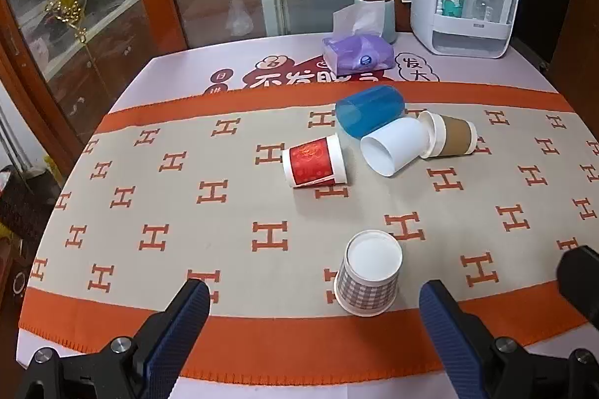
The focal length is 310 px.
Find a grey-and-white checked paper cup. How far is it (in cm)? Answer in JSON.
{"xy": [366, 283], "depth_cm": 27.3}
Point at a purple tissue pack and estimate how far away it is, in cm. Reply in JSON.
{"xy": [354, 53], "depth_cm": 60.5}
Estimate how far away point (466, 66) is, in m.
0.665
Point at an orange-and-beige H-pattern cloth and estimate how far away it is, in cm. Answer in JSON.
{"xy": [179, 190], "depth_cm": 46.1}
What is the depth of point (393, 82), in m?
0.610
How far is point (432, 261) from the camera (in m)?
0.366
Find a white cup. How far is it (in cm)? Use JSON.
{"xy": [393, 145], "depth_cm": 41.7}
